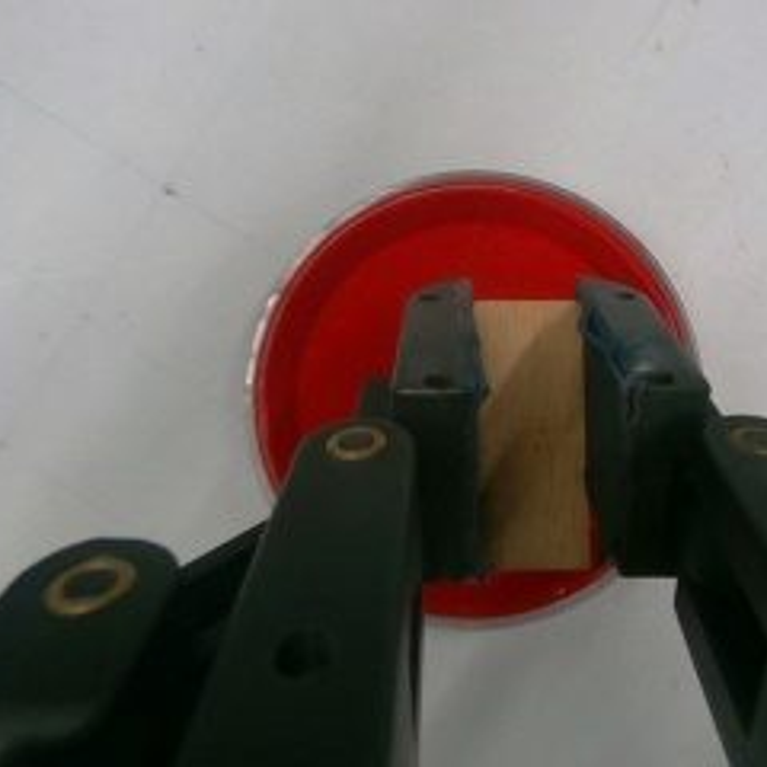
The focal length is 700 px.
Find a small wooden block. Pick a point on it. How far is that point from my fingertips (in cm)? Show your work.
Where the fingertips would meet: at (516, 354), depth ≈ 10.8 cm
Small wooden block: at (535, 439), depth ≈ 9.2 cm
Ahead = object depth − fingertip depth = 9.2 − 10.8 = -1.6 cm
Right of the fingertips ≈ 0.2 cm
Down from the fingertips ≈ 1.2 cm
Distance = √(ahead² + right² + down²) = √((-1.6)² + 0.2² + 1.2²) = 2.0 cm
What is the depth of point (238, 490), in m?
0.135
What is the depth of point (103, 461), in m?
0.136
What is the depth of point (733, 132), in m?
0.136
